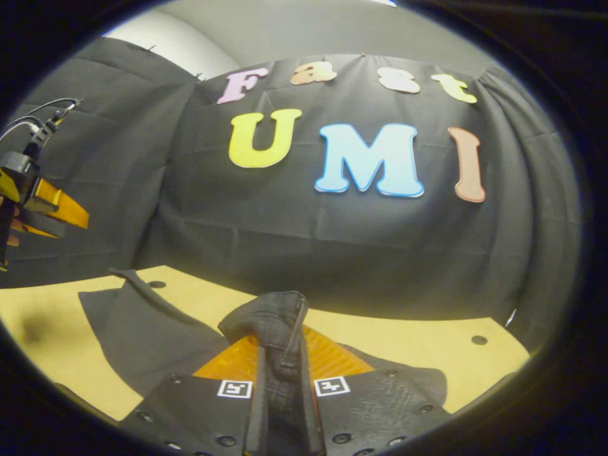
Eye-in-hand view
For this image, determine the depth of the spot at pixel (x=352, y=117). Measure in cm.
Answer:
Approximately 70.6 centimeters.
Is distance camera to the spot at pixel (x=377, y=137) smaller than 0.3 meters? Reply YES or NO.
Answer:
NO
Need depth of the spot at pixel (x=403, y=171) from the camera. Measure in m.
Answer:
0.642 meters, roughly.
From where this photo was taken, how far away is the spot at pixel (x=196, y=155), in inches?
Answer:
The depth is 35.1 inches.
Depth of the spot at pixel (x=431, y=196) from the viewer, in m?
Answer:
Roughly 0.620 meters from the viewpoint.
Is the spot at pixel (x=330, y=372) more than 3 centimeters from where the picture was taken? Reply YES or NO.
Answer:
YES
